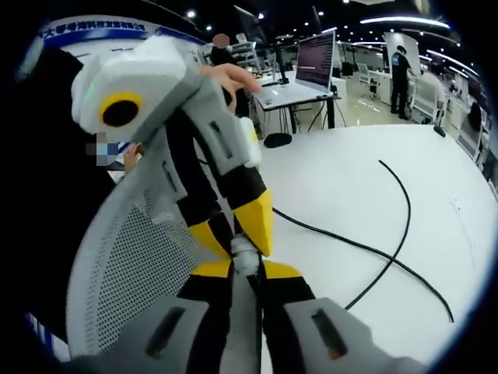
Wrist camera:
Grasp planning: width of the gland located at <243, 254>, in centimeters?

1.9

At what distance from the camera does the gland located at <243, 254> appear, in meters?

0.110

